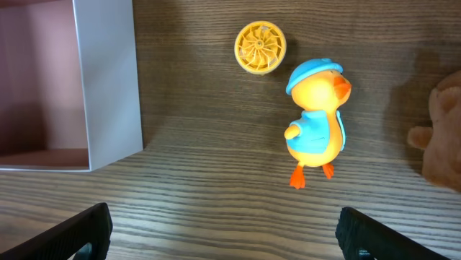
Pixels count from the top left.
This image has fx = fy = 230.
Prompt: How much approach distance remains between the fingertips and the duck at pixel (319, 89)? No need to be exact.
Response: about 13cm

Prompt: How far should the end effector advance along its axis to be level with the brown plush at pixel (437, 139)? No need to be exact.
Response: about 12cm

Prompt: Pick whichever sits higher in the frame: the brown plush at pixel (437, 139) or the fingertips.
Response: the brown plush at pixel (437, 139)

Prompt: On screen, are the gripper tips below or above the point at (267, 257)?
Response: above

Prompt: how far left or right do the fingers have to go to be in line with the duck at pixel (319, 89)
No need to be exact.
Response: right: 8cm

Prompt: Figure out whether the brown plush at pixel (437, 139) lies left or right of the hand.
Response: right

